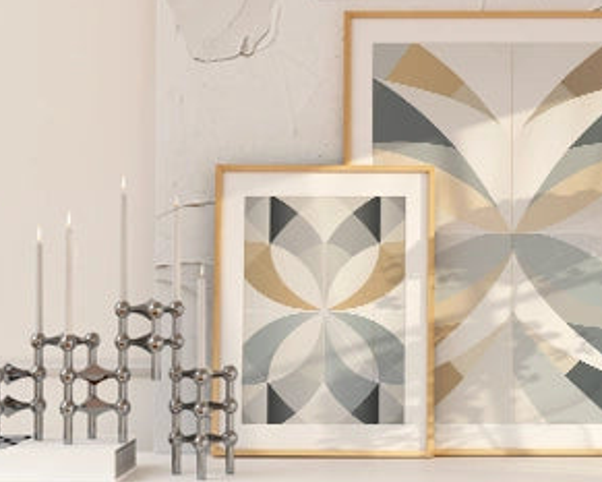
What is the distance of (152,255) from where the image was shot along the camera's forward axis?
245 cm

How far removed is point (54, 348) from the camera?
2.47 meters

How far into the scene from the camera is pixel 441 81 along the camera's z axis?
7.76 ft

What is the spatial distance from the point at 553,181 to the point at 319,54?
52cm

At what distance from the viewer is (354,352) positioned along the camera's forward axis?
2.31m

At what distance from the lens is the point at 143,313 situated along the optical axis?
215 cm

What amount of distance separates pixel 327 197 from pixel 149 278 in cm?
40

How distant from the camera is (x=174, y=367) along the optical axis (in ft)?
7.07

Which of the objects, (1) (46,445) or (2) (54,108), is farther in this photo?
(2) (54,108)

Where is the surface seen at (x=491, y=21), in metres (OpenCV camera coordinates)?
(0.37, -0.43, 2.36)

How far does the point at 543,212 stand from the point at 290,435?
2.13 ft

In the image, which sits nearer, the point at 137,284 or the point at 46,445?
the point at 46,445

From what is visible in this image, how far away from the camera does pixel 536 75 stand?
235 cm

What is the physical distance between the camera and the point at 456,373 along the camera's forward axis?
2322 millimetres

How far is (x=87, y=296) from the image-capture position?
246 centimetres

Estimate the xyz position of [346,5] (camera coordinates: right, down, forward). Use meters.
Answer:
(0.09, -0.46, 2.40)

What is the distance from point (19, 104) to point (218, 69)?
0.41 meters

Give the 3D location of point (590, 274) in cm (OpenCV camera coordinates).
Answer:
(56, 6, 231)

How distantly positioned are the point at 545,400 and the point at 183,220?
2.57ft

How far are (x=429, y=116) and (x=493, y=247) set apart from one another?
0.28m
